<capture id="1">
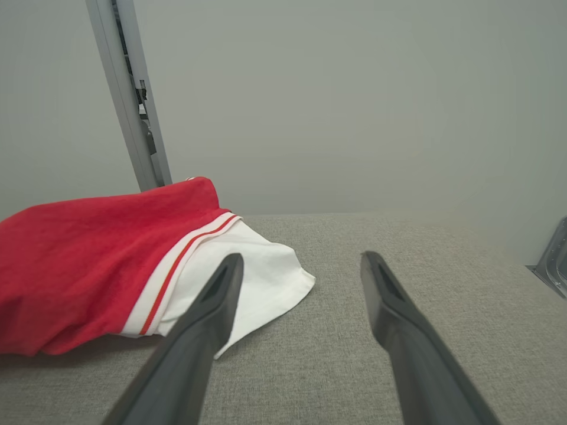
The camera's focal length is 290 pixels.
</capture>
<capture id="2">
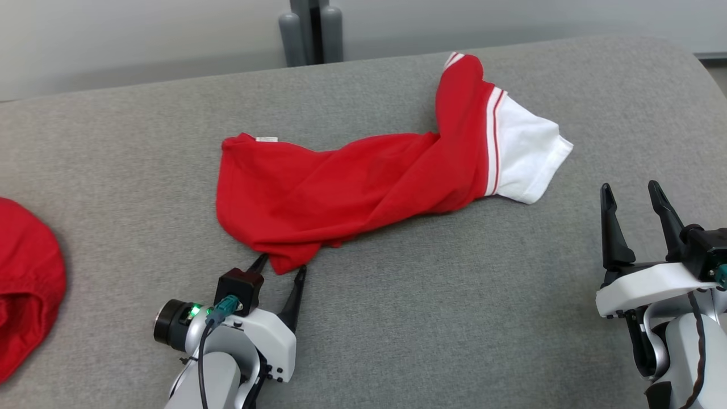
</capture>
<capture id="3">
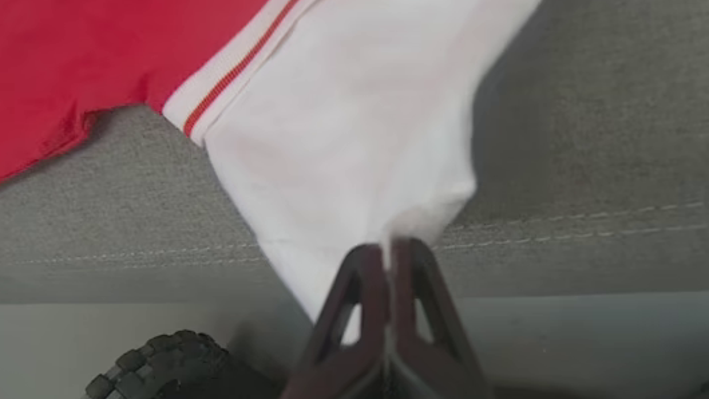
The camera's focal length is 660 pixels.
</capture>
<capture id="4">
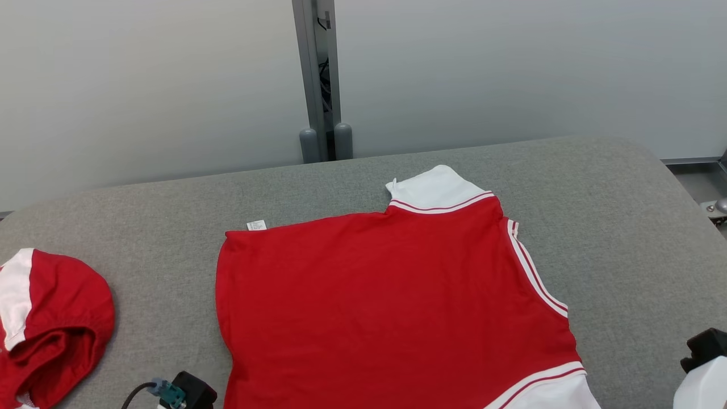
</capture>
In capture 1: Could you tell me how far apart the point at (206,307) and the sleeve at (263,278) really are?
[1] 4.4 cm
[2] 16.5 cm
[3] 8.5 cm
[2] 16.5 cm
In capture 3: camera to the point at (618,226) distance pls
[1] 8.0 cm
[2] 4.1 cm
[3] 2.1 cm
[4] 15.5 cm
[4] 15.5 cm
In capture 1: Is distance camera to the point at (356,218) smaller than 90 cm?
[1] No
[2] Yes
[2] Yes
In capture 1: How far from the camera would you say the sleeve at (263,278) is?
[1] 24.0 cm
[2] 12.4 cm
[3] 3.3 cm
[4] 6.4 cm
[1] 24.0 cm
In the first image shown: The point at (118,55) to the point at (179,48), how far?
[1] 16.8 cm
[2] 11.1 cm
[2] 11.1 cm
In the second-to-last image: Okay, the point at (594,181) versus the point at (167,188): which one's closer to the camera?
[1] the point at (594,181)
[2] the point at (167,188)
[1] the point at (594,181)
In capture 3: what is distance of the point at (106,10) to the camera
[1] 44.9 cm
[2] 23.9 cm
[2] 23.9 cm
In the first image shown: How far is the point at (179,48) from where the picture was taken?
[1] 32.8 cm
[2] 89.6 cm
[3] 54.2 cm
[3] 54.2 cm
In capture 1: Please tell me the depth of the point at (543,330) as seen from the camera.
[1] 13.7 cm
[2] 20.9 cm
[2] 20.9 cm
